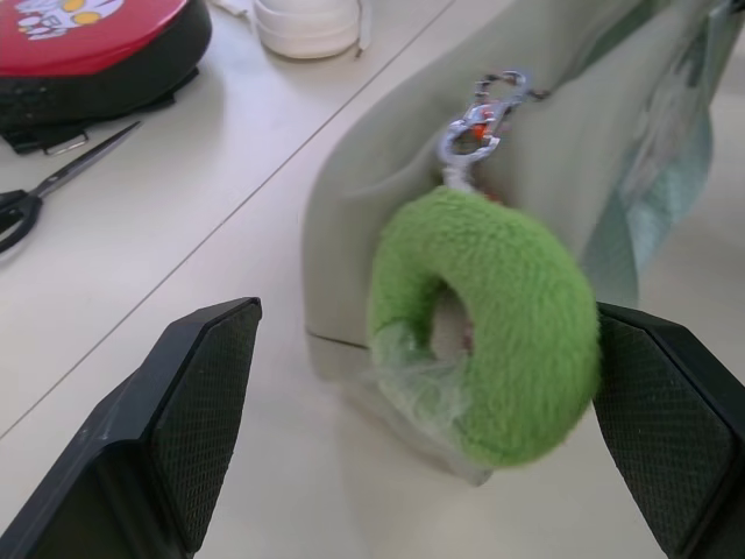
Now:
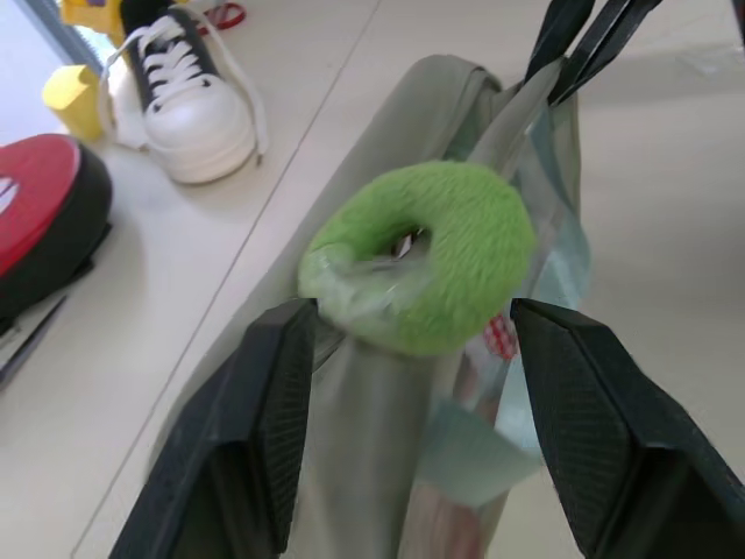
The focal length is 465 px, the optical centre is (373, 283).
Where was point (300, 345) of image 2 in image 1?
on the gripper
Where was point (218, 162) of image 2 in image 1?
[320, 41]
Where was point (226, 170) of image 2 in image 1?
[325, 52]
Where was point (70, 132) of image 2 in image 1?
out of view
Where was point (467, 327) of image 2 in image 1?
moved
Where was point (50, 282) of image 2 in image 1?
[132, 100]
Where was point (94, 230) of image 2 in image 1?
[186, 65]
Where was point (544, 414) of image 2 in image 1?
on the gripper
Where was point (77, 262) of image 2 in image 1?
[162, 90]
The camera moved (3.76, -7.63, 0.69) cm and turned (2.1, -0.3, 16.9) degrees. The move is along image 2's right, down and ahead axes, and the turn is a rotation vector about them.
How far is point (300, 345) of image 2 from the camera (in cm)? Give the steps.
In image 1: it moves with the camera, so can't triangulate
Estimated depth ≈ 8.6 cm
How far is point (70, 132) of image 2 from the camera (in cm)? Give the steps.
In image 1: out of view, so can't triangulate
Estimated depth ≈ 56.7 cm
